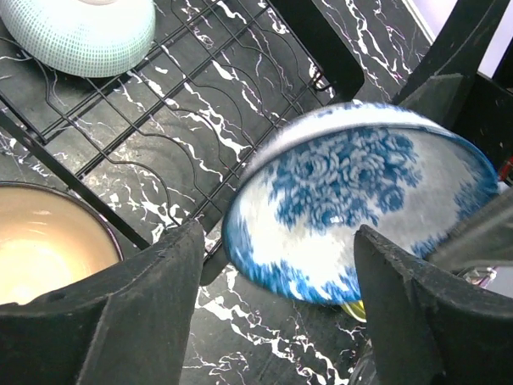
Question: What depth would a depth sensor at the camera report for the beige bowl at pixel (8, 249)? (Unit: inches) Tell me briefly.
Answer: The z-distance from the camera to the beige bowl at pixel (8, 249) is 9.0 inches.

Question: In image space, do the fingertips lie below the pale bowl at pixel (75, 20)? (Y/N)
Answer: Y.

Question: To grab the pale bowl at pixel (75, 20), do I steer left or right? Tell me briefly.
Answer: To grasp the pale bowl at pixel (75, 20), the jaws have to slide left.

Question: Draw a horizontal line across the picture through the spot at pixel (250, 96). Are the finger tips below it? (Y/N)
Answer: Y.

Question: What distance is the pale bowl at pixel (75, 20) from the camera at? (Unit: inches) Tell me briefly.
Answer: The estimated depth of the pale bowl at pixel (75, 20) from the camera is 9.8 inches.

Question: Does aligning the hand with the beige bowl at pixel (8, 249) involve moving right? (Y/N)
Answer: N

